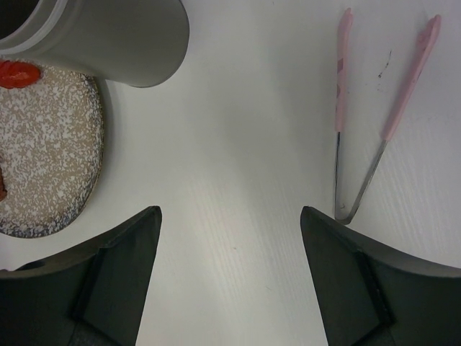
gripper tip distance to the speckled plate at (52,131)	11.4 inches.
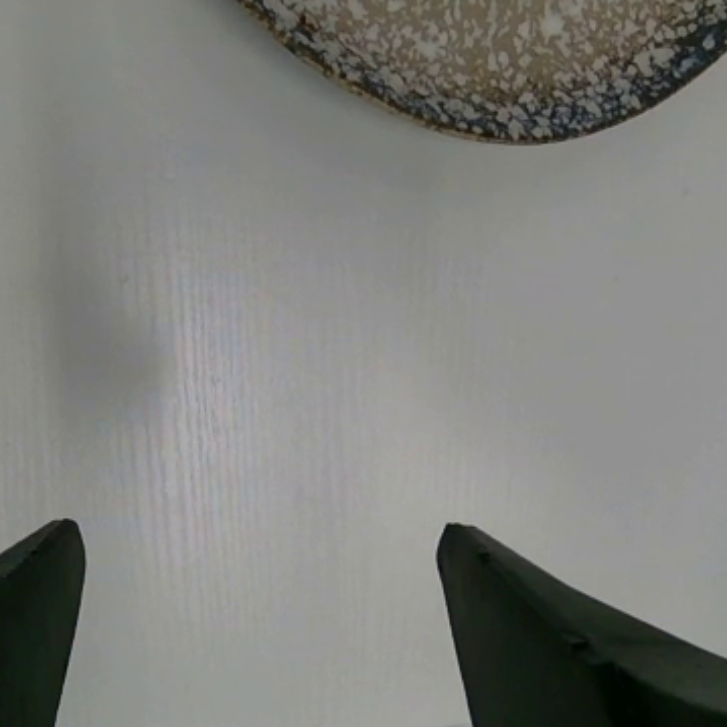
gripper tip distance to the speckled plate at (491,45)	8.6 inches.
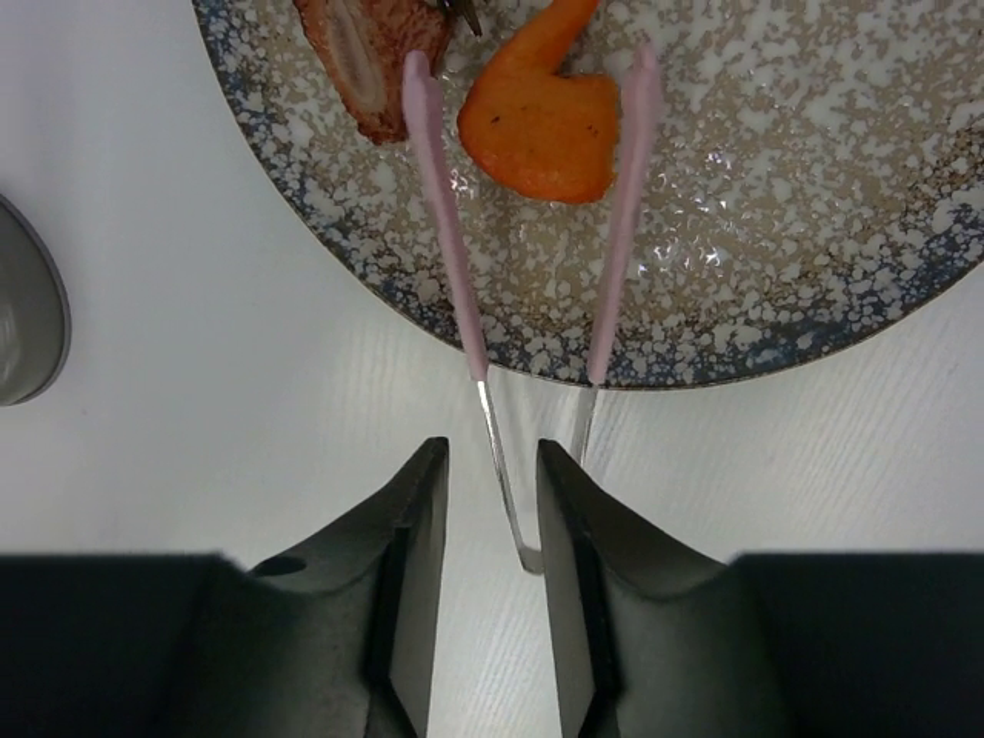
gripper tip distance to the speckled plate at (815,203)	5.2 inches.
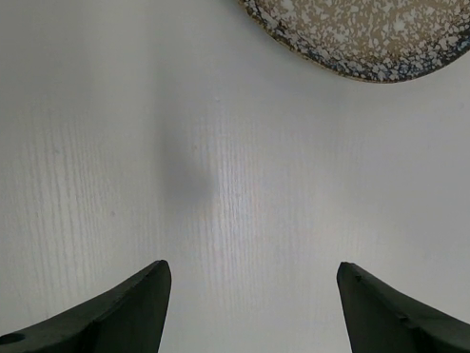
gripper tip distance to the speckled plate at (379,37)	8.7 inches.
